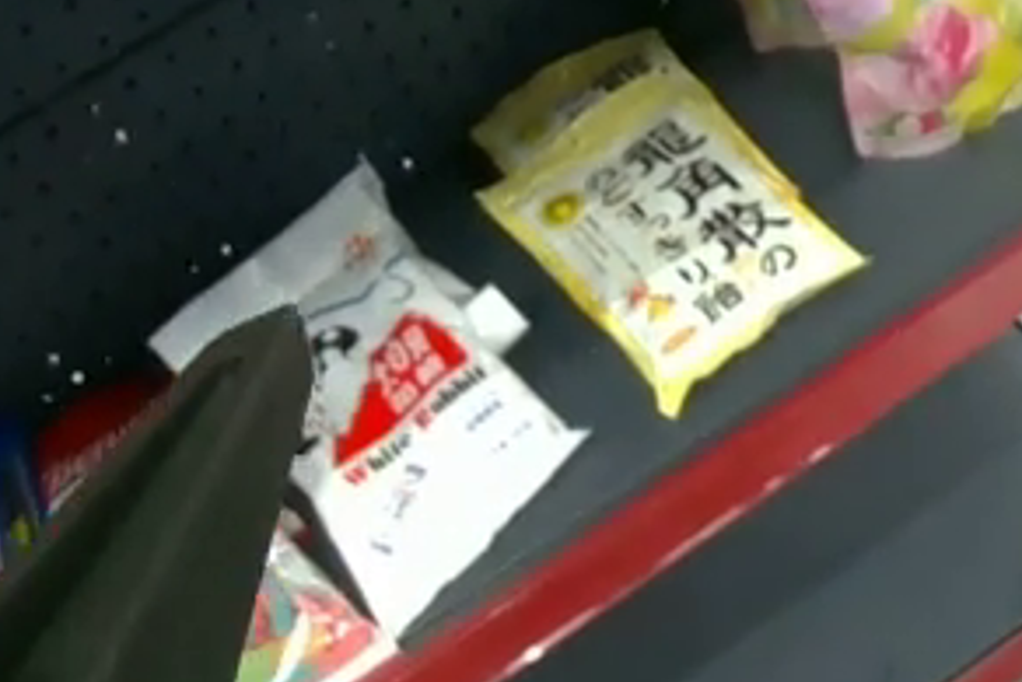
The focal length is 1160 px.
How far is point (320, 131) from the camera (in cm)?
68.3
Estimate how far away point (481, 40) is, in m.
0.701
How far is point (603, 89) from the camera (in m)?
0.701
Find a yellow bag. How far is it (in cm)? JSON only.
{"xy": [656, 211], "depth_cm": 62.8}
